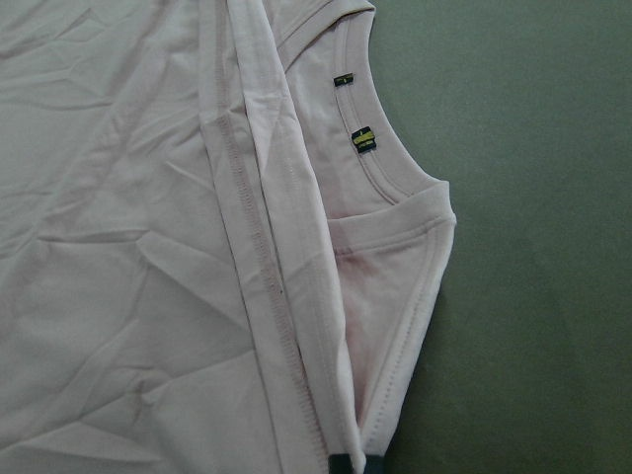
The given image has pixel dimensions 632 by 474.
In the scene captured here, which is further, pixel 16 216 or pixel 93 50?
pixel 93 50

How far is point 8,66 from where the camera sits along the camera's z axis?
0.35 m

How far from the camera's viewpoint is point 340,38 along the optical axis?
0.30 m

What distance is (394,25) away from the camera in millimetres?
300

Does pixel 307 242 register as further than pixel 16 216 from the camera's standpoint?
No

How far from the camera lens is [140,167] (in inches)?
11.45

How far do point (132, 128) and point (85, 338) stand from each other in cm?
13.8

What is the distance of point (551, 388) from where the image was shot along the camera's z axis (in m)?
0.20

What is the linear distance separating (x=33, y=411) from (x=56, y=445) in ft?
0.08

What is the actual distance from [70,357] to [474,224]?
230 millimetres

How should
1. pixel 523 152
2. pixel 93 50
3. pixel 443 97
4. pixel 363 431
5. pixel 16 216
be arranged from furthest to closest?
pixel 93 50, pixel 16 216, pixel 443 97, pixel 523 152, pixel 363 431

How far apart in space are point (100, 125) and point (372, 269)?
212mm

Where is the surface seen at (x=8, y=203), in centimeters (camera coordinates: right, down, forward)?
(-20.2, -2.1, 29.8)

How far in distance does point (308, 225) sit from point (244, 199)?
4.9 centimetres

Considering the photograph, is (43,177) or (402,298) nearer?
(402,298)

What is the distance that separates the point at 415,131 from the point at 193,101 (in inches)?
5.85

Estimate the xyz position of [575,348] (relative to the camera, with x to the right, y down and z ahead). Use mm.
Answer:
(119, 52, 210)

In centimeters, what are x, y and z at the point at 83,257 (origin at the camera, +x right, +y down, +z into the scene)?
(-14.0, 1.3, 27.3)

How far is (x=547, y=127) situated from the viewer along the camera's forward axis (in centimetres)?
25.3

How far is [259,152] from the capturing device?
261 millimetres

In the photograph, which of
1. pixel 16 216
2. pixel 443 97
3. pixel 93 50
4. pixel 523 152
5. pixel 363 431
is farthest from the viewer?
pixel 93 50

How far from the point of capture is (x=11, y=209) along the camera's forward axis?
0.30 meters

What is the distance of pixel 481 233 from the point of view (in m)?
0.24
